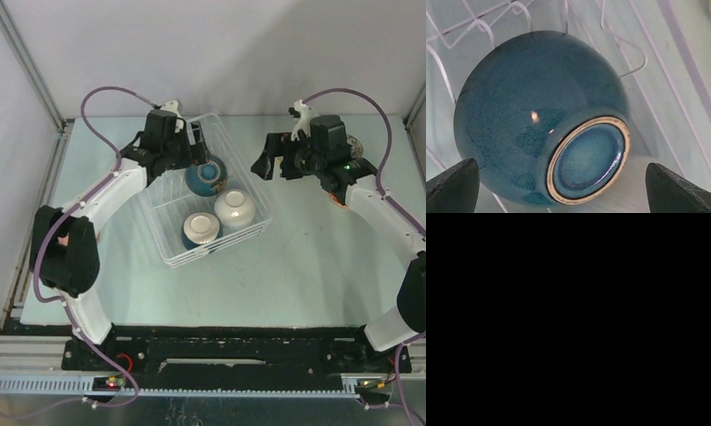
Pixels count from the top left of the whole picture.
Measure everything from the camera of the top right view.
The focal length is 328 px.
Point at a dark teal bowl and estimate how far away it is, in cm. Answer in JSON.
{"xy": [528, 107], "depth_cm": 17.8}
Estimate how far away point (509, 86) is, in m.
0.183
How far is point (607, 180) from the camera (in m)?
0.211
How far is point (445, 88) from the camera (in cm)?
27.0
